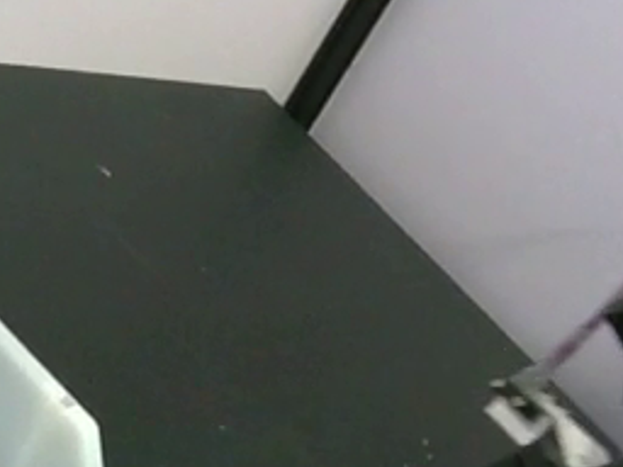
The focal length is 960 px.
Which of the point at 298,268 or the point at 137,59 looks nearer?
the point at 298,268

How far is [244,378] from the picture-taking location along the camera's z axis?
1.990ft

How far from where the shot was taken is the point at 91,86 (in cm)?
81.9

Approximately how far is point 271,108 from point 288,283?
30.9 cm

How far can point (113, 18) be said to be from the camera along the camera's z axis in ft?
2.733

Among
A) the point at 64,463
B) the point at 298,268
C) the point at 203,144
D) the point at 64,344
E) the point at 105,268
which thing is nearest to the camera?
the point at 64,463

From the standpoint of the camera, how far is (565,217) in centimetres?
89.8

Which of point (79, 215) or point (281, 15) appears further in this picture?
point (281, 15)

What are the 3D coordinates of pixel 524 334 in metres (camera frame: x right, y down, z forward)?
(0.197, 0.097, 0.923)

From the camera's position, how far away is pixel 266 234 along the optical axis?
2.533 feet

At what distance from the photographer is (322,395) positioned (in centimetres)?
63.9

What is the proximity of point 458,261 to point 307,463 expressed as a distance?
0.432 m

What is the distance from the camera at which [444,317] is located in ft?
2.694

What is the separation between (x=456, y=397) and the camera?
2.388 ft

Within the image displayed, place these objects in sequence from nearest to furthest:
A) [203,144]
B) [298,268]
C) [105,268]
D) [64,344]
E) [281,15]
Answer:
[64,344], [105,268], [298,268], [203,144], [281,15]

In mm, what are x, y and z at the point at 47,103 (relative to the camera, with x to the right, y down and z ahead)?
(-212, -104, 756)

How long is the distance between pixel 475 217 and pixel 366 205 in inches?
4.42

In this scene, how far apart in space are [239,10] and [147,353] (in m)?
0.458

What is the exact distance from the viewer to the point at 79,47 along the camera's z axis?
82.8 cm

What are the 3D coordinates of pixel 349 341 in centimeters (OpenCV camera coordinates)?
(2.6, 8.1, 71.0)

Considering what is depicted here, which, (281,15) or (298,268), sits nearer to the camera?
(298,268)

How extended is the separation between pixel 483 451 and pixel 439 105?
1.321 ft

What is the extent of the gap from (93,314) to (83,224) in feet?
0.311
